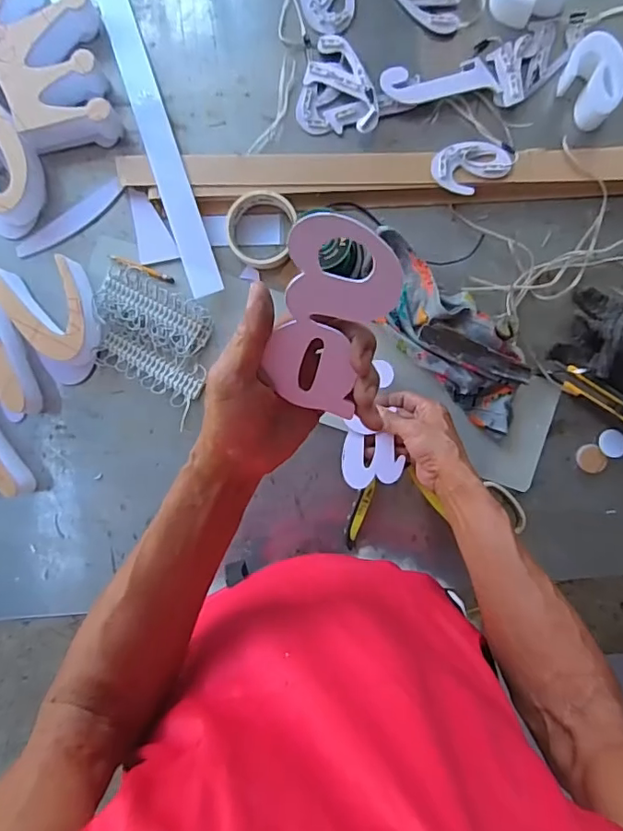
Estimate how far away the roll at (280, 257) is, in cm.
65.9
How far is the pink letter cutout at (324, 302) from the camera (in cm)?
33.3
